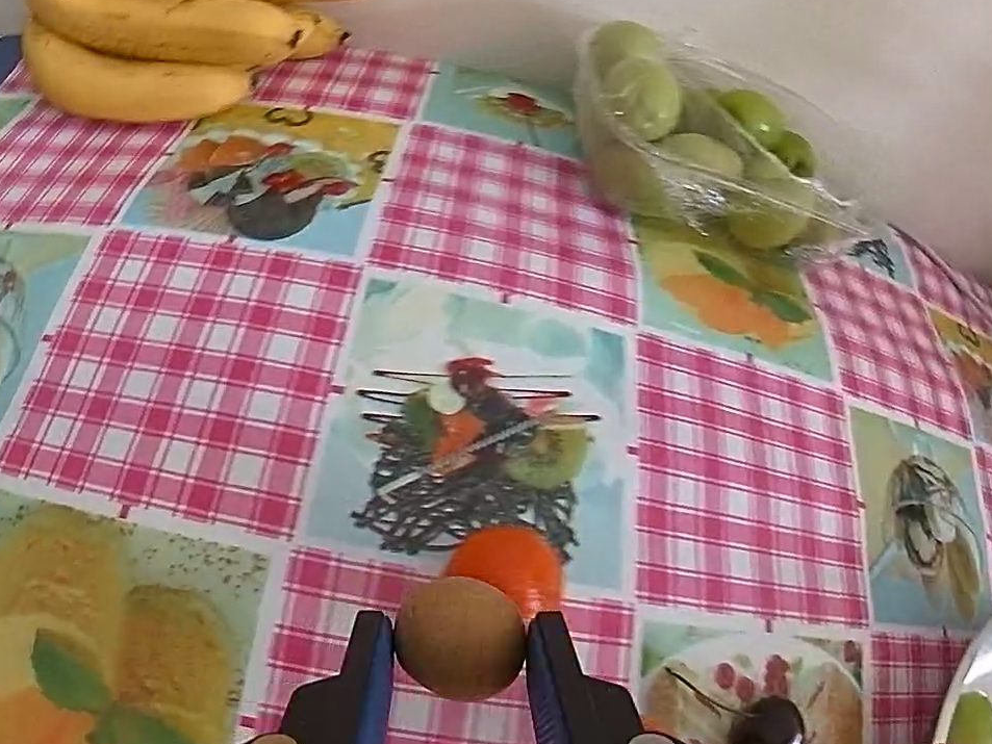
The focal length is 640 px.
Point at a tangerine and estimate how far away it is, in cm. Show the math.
Position in the image: (506, 568)
Edge pixels: (465, 540), (564, 595)
Size in the image = √((564 - 465)² + (595 - 540)²) = 113 px
Actual size ≈ 3.6 cm
Depth = focal length · actual size / size in the image = 640 · 3.6 / 113 = 20.4 cm
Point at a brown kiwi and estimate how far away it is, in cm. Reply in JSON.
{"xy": [458, 652], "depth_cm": 11.9}
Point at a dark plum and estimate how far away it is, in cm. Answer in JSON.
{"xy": [768, 732], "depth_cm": 19.6}
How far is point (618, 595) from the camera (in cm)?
22.7
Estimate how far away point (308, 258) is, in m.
0.265
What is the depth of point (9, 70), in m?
0.309
